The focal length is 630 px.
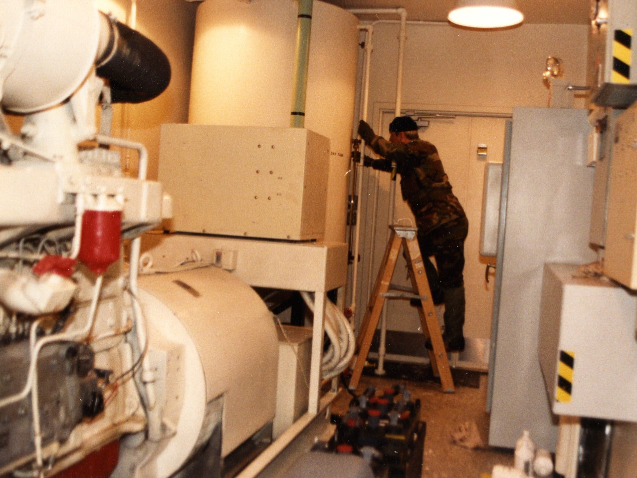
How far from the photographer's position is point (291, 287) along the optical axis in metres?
2.53

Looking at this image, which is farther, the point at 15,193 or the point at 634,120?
the point at 634,120

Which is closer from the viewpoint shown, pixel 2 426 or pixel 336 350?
pixel 2 426

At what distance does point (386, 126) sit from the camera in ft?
16.2

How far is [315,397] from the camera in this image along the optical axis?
2.61m

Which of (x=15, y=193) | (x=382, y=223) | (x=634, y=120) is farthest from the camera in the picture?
(x=382, y=223)

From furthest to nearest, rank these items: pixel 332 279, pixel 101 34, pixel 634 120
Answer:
1. pixel 332 279
2. pixel 634 120
3. pixel 101 34

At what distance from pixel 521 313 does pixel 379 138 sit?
1713 mm

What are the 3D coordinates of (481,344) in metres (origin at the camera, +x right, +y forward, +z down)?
(1.25, 4.87, 0.81)

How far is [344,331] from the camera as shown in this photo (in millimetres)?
2865

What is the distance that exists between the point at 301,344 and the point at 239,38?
2211 mm

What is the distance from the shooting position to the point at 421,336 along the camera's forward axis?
4879 mm

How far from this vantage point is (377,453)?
2.24 m

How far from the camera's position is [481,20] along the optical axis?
3.57 m

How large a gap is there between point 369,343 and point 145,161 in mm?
2723

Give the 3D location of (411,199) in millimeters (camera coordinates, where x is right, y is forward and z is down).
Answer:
(654, 4445, -275)

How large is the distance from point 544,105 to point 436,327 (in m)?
1.88

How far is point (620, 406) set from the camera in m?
1.97

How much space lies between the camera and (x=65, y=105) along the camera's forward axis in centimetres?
142

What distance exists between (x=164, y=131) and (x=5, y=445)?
66.3 inches

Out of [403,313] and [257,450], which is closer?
[257,450]

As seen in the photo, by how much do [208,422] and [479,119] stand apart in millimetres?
3685

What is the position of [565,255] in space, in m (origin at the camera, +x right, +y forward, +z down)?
(1.19, 3.04, 0.08)
